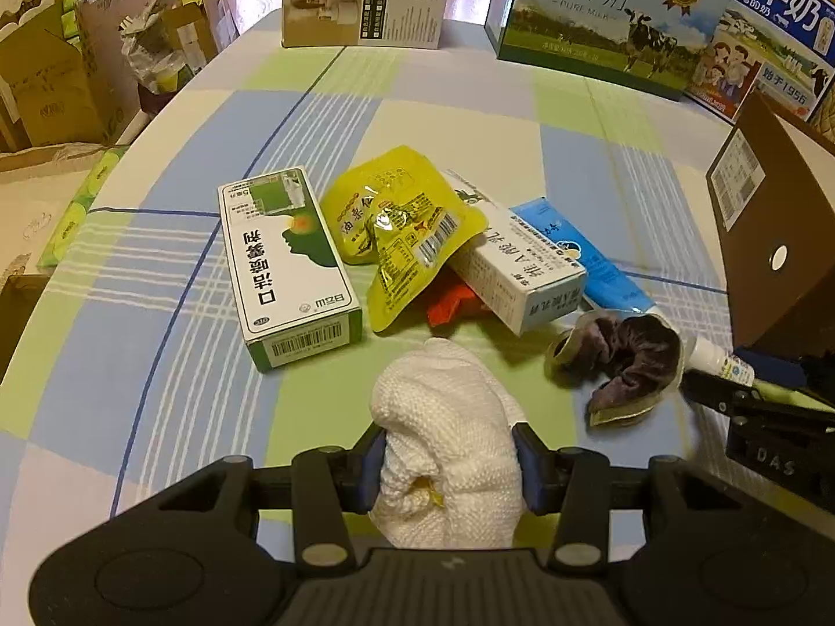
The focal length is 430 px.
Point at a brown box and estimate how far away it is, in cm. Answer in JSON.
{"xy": [801, 282], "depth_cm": 19.9}
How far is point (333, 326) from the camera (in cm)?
19.6
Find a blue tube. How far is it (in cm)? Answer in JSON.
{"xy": [607, 288], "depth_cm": 24.7}
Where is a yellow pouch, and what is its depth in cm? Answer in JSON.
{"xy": [391, 212], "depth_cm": 22.5}
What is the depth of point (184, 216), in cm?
24.5
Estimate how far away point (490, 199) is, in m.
0.24
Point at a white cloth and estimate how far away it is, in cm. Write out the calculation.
Location: (446, 413)
Edge pixels: (386, 442), (513, 444)
Apparent size = √((513 - 386)² + (444 - 442)²) = 127 px
True size ≈ 3.9 cm
Depth = focal length × true size / apparent size = 430 × 3.9 / 127 = 13.2 cm
